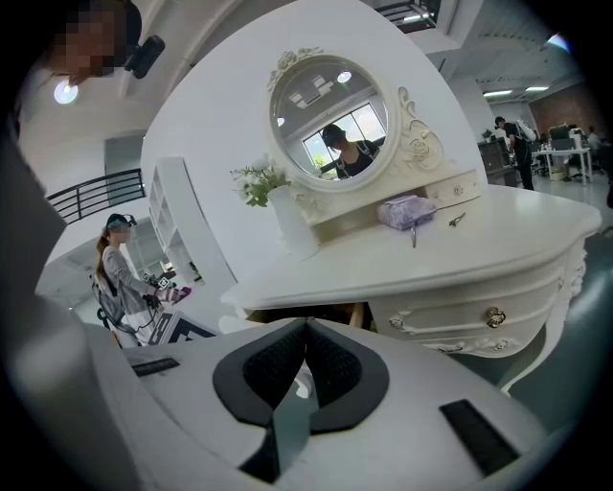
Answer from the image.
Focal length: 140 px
The surface at 185,171: how much farther than the surface at 284,235?
Estimated 51.9 cm.

is the camera less than 20 cm away from the surface at 315,296
Nope.

I want to know how far the surface at 277,181 is from the camera.
Somewhere near 43.7 cm.

In this picture, how far from the camera is the surface at 273,154?
About 58.4 cm.

Depth reading at the surface at 362,307?
It's about 25.3 cm away.

70 cm — is the surface at 407,125 closer than that to the camera?
Yep.

